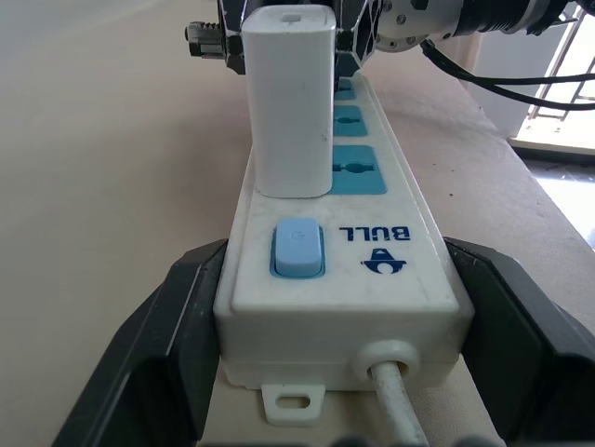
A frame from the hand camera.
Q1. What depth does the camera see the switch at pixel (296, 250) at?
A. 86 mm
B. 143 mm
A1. A

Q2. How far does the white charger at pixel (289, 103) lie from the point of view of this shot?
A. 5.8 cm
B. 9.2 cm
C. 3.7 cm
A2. B

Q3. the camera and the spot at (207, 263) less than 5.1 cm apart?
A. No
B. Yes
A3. A

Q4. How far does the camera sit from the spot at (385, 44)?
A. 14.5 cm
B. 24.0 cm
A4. B

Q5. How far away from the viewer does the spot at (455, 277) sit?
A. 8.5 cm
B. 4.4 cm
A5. A

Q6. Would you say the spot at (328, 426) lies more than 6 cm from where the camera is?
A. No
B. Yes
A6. B

